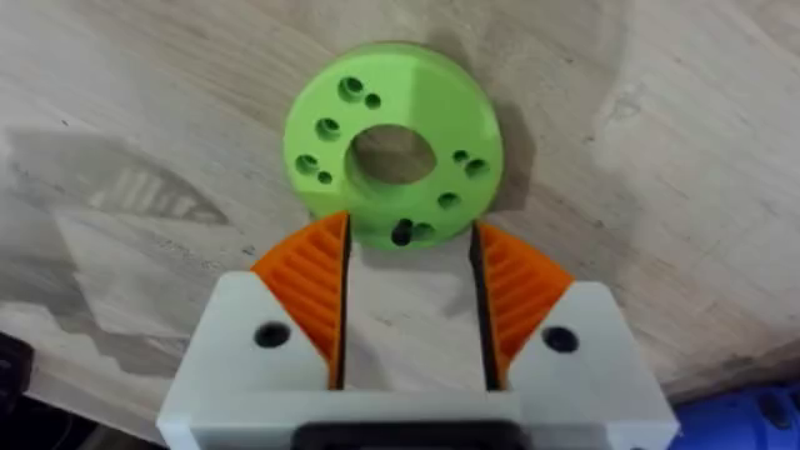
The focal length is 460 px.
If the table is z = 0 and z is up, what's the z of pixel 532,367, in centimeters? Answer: 12.2
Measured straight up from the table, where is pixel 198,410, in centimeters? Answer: 13.8
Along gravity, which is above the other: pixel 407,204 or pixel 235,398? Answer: pixel 235,398
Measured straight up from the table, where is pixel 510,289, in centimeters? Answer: 9.3
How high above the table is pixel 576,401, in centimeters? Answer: 13.0
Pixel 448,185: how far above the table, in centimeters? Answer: 2.5
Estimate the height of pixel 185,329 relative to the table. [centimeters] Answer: 0.0
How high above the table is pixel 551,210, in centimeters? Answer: 0.0
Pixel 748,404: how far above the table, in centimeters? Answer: 2.1
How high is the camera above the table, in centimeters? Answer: 18.1
